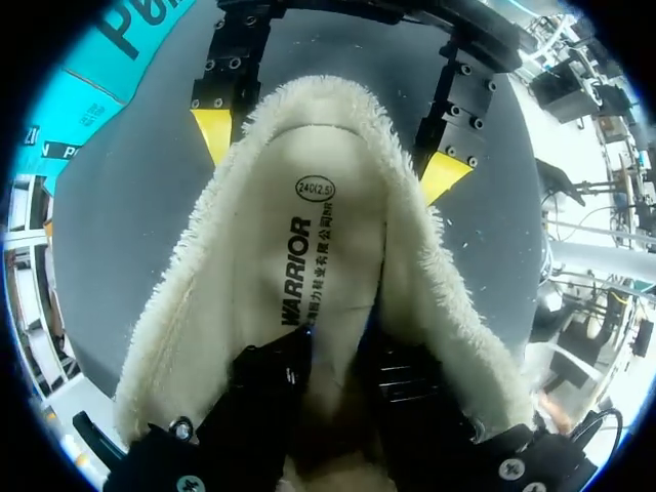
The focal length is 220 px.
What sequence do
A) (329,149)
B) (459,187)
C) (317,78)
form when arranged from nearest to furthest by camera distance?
(317,78), (329,149), (459,187)

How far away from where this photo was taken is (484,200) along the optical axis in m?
0.12

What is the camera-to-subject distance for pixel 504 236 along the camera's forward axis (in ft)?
0.39

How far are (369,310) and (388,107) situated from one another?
4.66 inches

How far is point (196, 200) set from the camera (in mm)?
110

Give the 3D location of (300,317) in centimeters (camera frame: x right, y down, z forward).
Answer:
(-1.6, 3.1, 10.0)

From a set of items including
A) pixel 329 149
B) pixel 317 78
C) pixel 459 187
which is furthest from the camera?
pixel 459 187

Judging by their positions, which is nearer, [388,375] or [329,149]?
[388,375]

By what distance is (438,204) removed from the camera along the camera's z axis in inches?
4.52

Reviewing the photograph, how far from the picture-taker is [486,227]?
0.12 meters

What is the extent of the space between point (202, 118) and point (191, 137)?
67mm

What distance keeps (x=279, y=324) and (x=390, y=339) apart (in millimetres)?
52

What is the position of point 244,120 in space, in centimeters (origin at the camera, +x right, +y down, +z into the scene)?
(-3.5, -5.1, 6.7)

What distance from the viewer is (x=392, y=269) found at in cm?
8.9

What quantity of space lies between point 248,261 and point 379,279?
0.06 m

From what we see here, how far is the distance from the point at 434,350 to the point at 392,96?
14.0cm

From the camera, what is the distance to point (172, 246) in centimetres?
11.3

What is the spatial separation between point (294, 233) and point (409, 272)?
0.05 meters

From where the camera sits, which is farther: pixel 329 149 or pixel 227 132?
pixel 329 149

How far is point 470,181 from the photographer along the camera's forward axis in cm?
11.5

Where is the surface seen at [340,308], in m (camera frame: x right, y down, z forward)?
(0.003, 0.026, 0.099)

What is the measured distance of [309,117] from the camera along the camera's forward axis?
83 mm

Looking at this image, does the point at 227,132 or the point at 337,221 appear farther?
the point at 337,221
